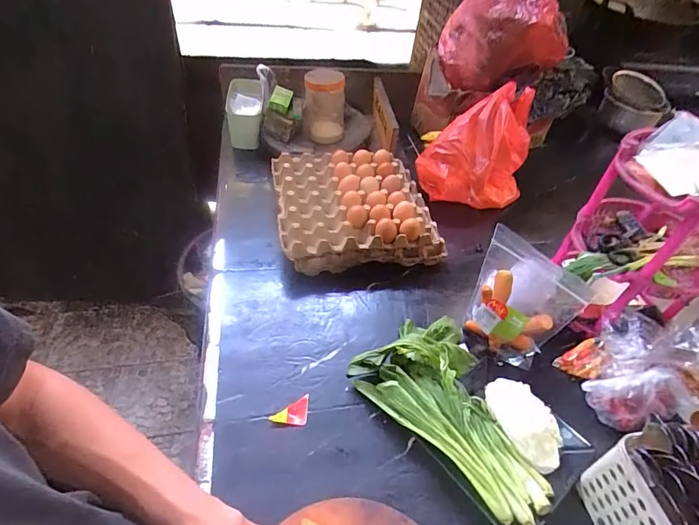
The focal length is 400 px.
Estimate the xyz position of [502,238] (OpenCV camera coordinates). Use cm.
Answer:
(23.1, -3.6, 60.7)

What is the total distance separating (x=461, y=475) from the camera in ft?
1.773

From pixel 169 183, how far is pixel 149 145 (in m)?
0.176

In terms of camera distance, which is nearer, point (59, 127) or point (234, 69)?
point (234, 69)

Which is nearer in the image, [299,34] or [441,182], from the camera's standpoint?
[441,182]

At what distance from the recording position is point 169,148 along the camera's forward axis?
65.18 inches

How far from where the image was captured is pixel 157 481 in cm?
39.2

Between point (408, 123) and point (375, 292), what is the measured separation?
0.541 metres

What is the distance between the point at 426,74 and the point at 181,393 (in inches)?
51.44

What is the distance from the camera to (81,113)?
1607 millimetres

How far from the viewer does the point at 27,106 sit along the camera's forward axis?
5.160ft

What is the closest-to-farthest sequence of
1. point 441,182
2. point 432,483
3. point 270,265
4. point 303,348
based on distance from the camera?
point 432,483
point 303,348
point 270,265
point 441,182

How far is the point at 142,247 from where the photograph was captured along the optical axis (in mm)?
1659

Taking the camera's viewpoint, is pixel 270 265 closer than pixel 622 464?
No

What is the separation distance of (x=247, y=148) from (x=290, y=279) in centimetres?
45.9

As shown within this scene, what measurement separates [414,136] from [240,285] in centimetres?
63.2

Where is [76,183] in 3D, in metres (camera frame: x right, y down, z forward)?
(-1.081, -0.314, 1.599)

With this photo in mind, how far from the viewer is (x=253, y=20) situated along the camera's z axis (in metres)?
1.594

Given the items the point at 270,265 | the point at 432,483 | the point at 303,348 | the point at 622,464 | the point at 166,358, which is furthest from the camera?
the point at 166,358

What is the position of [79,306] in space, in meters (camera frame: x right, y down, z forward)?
(-1.102, 0.180, 1.645)

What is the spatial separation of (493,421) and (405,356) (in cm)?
15.2

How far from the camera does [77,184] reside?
5.251ft

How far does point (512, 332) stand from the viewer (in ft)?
2.149
